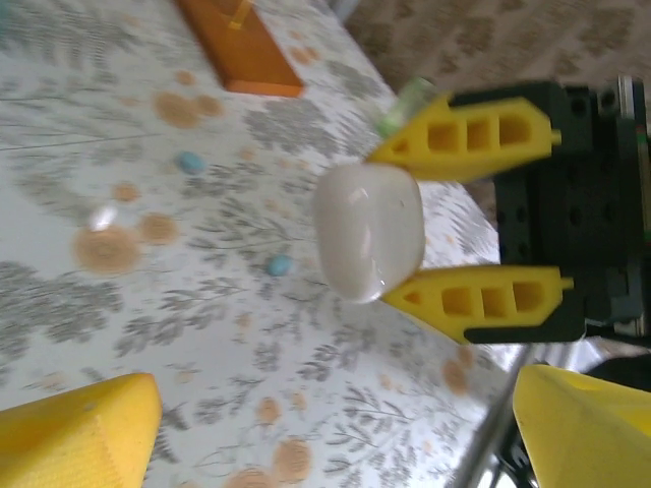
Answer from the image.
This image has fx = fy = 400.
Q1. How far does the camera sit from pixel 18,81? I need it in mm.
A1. 301 mm

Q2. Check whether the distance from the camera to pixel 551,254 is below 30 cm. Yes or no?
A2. yes

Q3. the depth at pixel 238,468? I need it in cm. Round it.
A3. 26 cm

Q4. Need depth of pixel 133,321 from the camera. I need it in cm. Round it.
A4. 26 cm

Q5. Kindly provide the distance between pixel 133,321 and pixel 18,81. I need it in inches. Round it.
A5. 8 in

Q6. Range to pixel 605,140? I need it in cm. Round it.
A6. 14 cm

